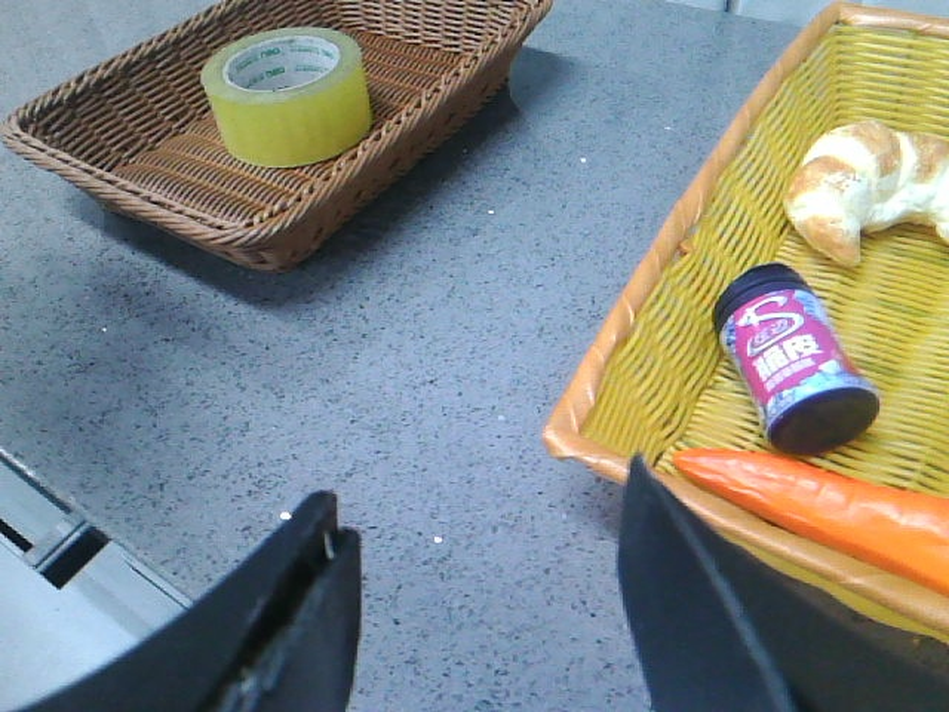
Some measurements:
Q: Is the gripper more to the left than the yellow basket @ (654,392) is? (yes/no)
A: yes
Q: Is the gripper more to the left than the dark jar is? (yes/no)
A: yes
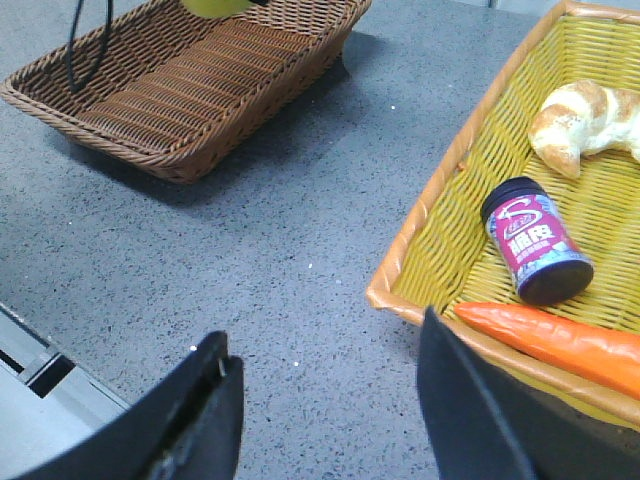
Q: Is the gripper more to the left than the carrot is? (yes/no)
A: yes
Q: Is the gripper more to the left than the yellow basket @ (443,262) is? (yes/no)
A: yes
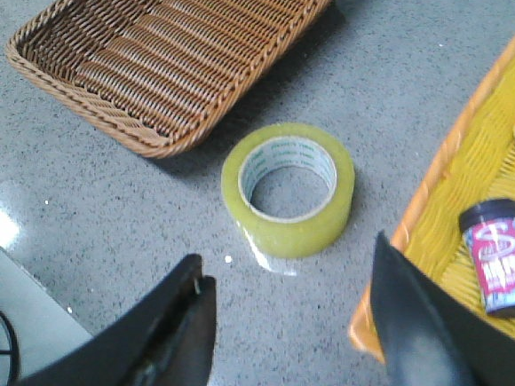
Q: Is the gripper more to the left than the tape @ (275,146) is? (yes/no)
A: no
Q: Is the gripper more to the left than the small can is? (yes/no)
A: yes
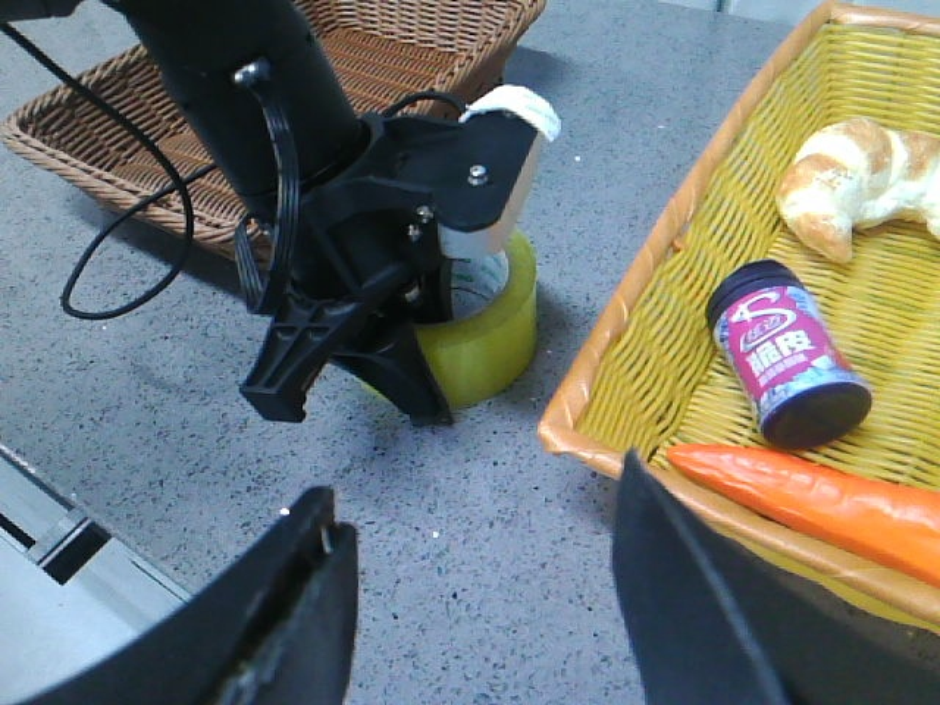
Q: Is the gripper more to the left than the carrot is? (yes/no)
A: yes
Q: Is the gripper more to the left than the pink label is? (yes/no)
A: yes
